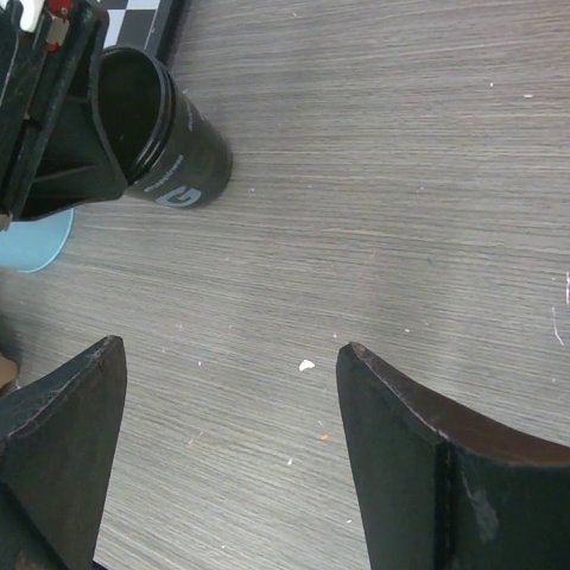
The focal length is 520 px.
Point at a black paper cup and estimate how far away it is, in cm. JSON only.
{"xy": [171, 149], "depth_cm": 30.5}
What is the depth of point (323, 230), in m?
0.340
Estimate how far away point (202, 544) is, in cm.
35.4
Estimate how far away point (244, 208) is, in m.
0.374
